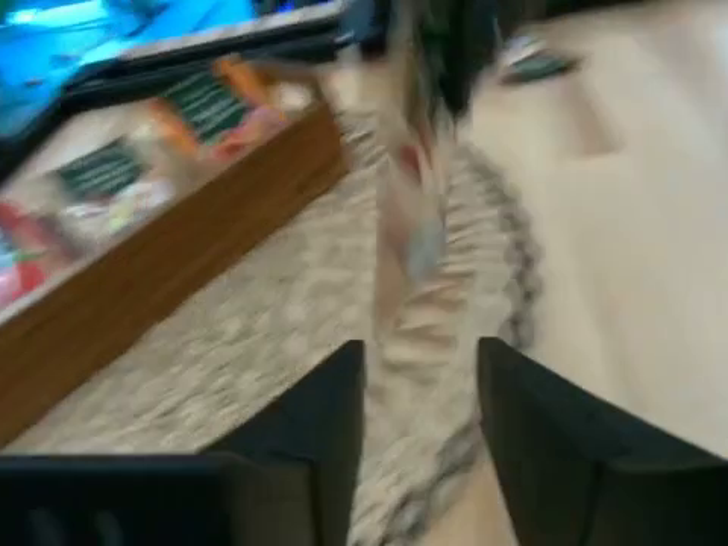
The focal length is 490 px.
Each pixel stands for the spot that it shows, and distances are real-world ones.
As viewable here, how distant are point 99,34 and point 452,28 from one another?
177.33 inches

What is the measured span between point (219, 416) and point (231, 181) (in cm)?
11.9

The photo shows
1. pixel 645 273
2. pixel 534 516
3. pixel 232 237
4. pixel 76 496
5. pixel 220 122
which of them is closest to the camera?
pixel 76 496

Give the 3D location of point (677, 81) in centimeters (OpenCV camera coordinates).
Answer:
(20.8, -12.7, 31.8)

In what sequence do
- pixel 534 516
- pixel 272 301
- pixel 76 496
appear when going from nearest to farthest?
pixel 76 496
pixel 534 516
pixel 272 301

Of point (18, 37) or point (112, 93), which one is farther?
point (18, 37)

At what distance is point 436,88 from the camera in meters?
0.125

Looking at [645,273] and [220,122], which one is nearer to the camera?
[645,273]

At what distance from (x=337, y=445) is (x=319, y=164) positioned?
0.788 feet

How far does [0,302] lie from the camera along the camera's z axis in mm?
228

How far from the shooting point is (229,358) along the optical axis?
229 millimetres

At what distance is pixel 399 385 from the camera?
0.198 meters

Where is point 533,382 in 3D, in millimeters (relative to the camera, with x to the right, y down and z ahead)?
(28, 18, 80)

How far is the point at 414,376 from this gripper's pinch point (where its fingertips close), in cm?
9.3

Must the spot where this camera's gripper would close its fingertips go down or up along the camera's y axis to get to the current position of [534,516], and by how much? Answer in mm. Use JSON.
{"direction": "down", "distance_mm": 18}

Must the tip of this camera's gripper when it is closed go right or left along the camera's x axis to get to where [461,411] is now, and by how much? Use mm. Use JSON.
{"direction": "right", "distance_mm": 23}

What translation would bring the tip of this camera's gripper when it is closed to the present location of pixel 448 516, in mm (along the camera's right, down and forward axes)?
(15, 62, 54)

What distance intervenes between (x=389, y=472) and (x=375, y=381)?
4.0 centimetres

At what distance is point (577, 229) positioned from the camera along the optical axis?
243mm

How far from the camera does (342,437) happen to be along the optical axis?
0.076 metres

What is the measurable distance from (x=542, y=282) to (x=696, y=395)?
0.248 ft

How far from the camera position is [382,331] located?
0.220 m

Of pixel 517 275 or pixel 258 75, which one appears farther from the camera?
pixel 258 75

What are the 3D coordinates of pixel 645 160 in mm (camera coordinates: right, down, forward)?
(158, -63, 269)

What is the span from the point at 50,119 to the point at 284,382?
44.8 cm

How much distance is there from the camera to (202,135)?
0.948 ft

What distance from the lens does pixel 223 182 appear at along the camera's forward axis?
254 millimetres
